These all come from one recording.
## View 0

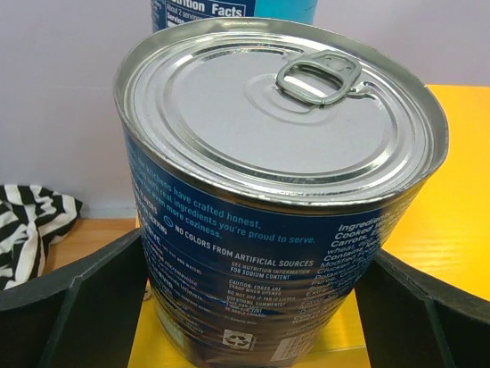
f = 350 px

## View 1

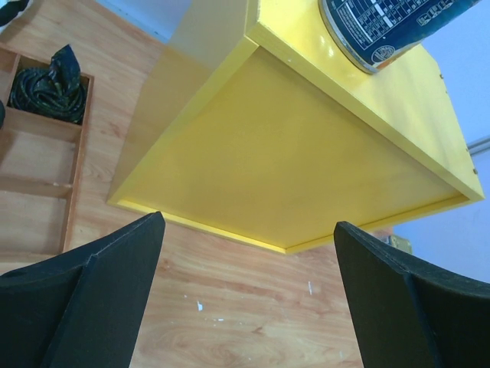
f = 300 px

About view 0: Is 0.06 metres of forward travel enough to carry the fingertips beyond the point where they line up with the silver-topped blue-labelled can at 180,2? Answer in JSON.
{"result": false}

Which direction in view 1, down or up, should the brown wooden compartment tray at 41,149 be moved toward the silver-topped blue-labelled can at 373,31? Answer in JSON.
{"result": "up"}

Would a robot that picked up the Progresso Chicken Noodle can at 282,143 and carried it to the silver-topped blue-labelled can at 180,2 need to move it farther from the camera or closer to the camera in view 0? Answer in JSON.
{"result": "farther"}

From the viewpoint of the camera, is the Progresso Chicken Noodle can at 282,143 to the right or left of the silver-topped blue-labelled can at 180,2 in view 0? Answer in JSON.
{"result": "right"}

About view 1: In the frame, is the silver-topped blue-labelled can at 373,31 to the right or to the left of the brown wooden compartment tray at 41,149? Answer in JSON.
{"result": "right"}

